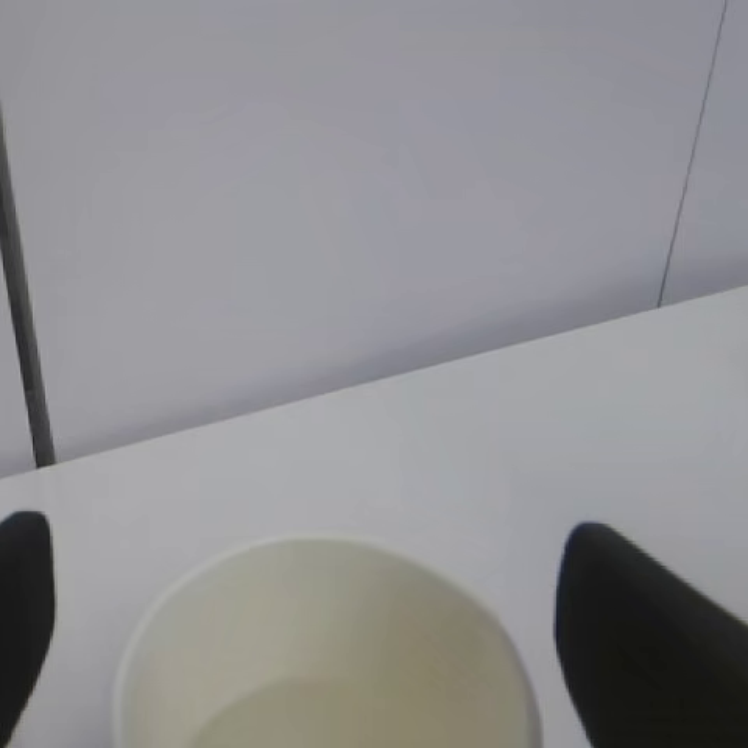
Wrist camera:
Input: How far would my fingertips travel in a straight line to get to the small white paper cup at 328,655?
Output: 0.069 meters
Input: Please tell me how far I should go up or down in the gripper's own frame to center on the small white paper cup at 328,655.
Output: 0.055 meters down
